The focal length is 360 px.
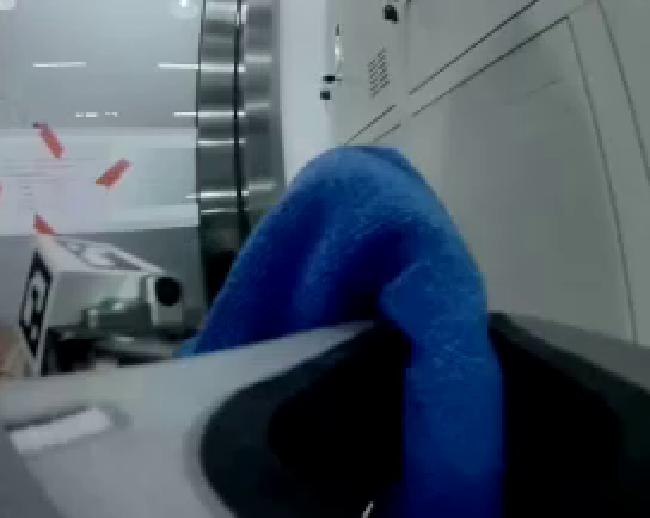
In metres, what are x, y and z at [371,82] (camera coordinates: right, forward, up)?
(0.064, 0.539, 0.282)

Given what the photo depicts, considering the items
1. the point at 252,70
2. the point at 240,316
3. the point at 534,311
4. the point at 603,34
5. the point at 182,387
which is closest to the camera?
the point at 182,387

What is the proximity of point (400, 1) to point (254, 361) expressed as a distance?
1.703 ft

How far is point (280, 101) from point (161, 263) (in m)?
0.472

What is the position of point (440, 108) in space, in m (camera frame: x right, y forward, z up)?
(0.128, 0.374, 0.170)

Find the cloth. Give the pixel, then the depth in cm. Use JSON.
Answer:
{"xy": [381, 294], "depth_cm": 9.8}

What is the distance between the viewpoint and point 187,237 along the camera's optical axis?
902 mm

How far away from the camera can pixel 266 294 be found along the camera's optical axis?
0.369 feet

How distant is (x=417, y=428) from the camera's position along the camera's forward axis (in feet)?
0.303

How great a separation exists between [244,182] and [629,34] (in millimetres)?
726

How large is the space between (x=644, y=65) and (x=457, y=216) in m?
0.255

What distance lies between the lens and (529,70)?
24.0 centimetres

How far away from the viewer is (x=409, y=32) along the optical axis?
40.8cm

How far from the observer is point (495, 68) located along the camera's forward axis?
0.909ft

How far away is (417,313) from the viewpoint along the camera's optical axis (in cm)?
8.9

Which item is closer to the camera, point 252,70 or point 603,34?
point 603,34

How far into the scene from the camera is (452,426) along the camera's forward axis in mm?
87

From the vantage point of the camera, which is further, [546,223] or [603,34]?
[546,223]
